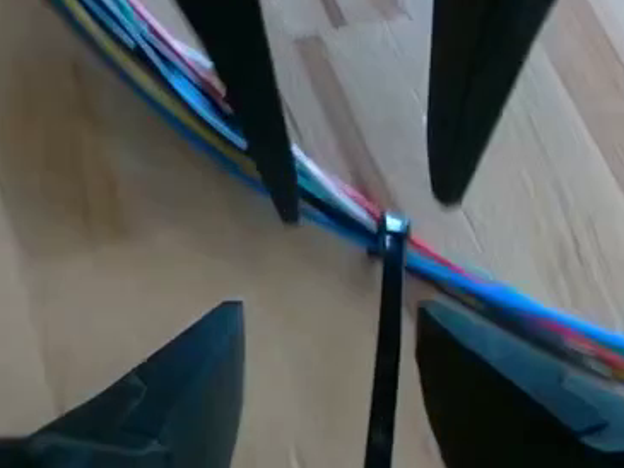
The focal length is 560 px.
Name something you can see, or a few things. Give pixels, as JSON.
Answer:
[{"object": "black zip tie", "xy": [378, 386]}]

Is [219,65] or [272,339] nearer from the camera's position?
[219,65]

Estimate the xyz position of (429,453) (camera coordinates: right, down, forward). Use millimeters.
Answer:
(29, 55, 140)

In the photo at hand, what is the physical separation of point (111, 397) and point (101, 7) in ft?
0.43

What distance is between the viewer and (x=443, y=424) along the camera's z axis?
0.09 metres

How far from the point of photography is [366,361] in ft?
0.47

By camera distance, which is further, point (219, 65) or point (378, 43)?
point (378, 43)

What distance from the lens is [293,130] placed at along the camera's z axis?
0.16 metres

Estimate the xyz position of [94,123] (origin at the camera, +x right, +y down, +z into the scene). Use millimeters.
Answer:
(-58, -29, 144)

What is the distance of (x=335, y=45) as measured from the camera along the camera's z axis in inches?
6.77

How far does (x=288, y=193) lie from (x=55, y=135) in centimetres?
6.7

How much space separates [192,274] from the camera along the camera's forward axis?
13.8 cm

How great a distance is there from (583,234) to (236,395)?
0.13 m

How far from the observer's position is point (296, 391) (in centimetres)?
13.6

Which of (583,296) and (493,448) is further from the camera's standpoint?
(583,296)

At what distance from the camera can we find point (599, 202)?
0.18 m

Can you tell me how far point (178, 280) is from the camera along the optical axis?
0.14 meters
